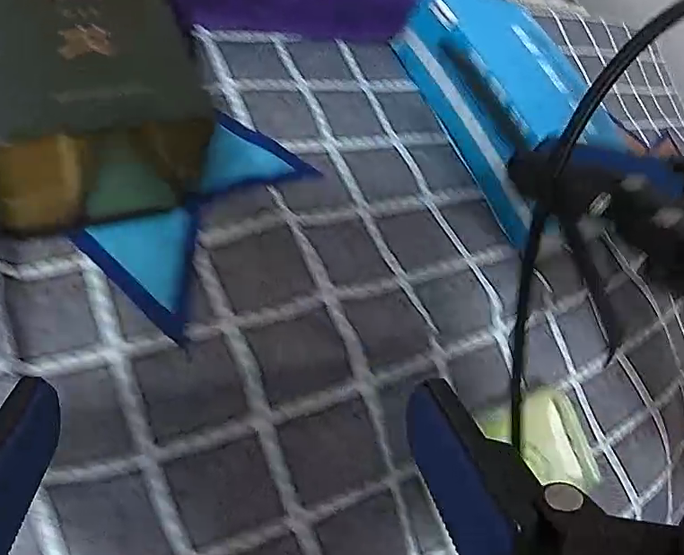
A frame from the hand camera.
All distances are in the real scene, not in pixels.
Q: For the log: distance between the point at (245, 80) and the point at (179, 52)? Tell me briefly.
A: They're about 9.0 cm apart.
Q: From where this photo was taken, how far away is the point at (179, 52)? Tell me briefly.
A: It's 17.8 cm away.
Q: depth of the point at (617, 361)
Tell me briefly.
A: It's roughly 28.9 cm from the lens.
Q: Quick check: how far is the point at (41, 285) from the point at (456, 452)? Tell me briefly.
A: About 15.9 cm apart.
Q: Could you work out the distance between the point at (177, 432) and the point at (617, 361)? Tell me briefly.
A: Estimated: 24.2 cm.
